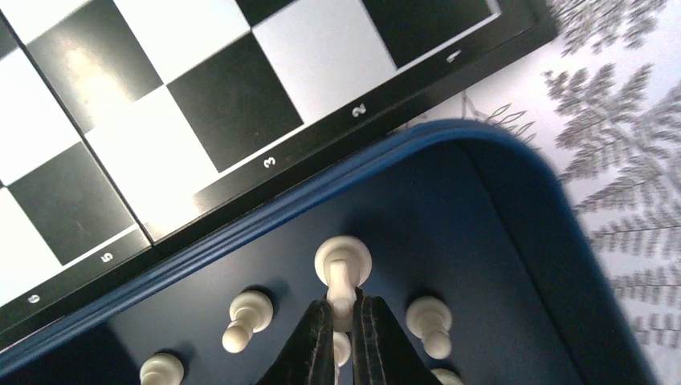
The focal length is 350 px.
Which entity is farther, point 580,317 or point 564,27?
point 564,27

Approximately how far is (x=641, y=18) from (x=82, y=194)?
0.191 metres

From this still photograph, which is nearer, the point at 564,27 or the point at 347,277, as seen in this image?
the point at 347,277

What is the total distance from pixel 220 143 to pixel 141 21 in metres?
0.042

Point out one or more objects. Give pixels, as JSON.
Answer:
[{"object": "blue tray", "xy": [513, 168]}]

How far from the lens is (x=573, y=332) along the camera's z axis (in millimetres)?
107

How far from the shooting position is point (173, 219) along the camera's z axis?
112 millimetres

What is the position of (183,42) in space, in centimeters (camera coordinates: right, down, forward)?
(-4.8, -4.6, 10.3)

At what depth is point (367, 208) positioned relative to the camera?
12.3 cm

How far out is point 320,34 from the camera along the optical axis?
3.96 inches

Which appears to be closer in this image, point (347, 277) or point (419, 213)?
point (347, 277)

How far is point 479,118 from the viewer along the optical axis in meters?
0.118

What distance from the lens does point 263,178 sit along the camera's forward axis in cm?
10.9

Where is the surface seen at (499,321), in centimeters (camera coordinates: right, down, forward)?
(5.8, 4.7, 12.7)

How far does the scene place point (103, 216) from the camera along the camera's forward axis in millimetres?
113

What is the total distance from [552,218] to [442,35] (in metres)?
0.060

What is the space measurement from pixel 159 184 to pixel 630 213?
162 millimetres

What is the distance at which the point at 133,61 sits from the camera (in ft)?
0.342
